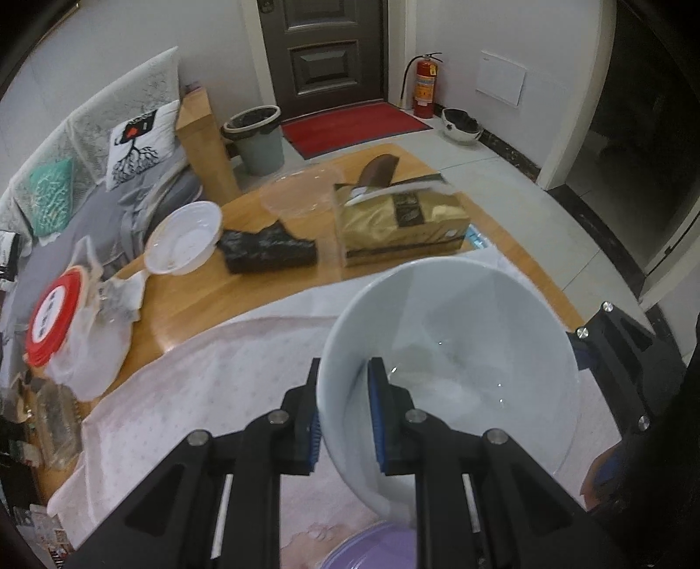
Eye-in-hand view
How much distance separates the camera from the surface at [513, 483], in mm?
I'd estimate 46 mm.
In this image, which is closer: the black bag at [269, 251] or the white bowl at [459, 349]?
The white bowl is closer to the camera.
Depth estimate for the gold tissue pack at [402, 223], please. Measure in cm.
It's about 28.5 cm away.
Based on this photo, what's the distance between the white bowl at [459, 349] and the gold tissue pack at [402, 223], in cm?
18.5 cm or so.
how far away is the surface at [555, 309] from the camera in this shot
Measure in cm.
The surface at [555, 309] sits about 28.7 cm away.
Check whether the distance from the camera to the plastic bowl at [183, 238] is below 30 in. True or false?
true
